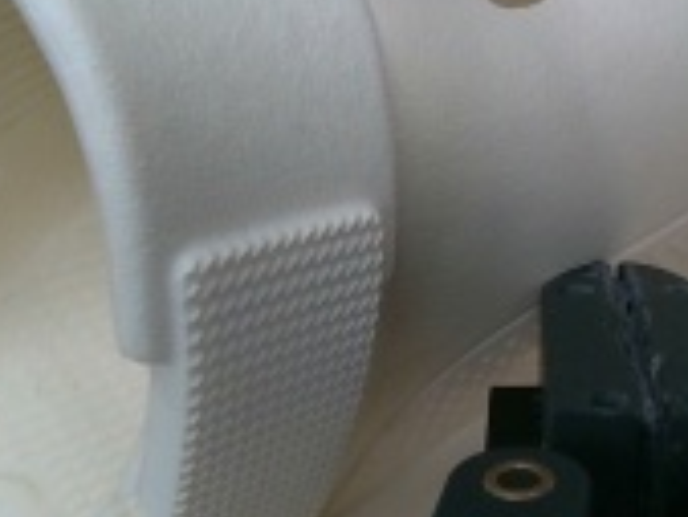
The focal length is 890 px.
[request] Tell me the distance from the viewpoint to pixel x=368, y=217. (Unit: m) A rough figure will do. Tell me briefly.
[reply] Pixel x=368, y=217 has a depth from the camera of 0.07 metres.
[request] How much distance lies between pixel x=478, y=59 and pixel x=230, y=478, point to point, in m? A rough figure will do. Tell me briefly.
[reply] Taking depth into account, pixel x=478, y=59 and pixel x=230, y=478 are 0.04 metres apart.
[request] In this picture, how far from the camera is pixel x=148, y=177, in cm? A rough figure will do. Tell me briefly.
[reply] The camera is separated from pixel x=148, y=177 by 6 centimetres.
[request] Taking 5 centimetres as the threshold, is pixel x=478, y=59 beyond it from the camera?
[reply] yes
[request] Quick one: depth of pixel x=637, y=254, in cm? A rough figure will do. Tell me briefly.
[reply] From the viewpoint of this photo, pixel x=637, y=254 is 10 centimetres away.
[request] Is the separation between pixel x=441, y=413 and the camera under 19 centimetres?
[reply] yes
